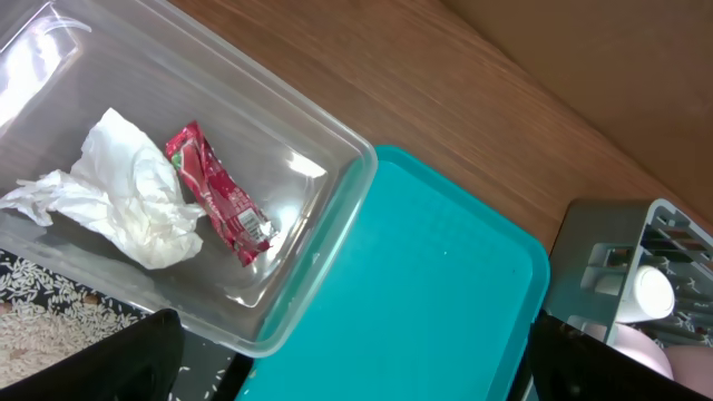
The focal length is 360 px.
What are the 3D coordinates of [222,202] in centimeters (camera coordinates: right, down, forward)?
(-12.1, 0.0, 32.0)

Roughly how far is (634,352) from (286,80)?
0.475 m

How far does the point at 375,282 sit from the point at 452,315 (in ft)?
0.353

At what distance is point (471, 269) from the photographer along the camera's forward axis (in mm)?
440

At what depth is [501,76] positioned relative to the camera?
479mm

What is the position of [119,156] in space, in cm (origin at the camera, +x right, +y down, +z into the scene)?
(-19.9, -3.8, 29.9)

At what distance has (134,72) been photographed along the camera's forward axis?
12.95 inches

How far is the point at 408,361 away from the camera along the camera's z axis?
15.90 inches

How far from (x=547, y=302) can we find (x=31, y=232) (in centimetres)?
53.9

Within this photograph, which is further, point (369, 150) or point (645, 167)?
point (645, 167)

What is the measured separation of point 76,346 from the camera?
30.2 centimetres

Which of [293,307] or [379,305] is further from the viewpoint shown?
[379,305]

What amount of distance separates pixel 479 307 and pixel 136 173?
393mm

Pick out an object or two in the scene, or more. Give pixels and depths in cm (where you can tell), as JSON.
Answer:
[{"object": "red wrapper", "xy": [218, 195], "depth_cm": 32.0}, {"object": "crumpled white napkin", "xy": [128, 188], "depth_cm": 29.2}, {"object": "clear tub", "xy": [323, 188]}]

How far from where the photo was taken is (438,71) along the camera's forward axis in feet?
1.460

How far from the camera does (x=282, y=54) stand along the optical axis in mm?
380

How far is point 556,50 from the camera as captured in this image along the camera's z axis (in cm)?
44.1

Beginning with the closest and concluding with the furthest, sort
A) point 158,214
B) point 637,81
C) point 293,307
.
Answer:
point 293,307 < point 158,214 < point 637,81
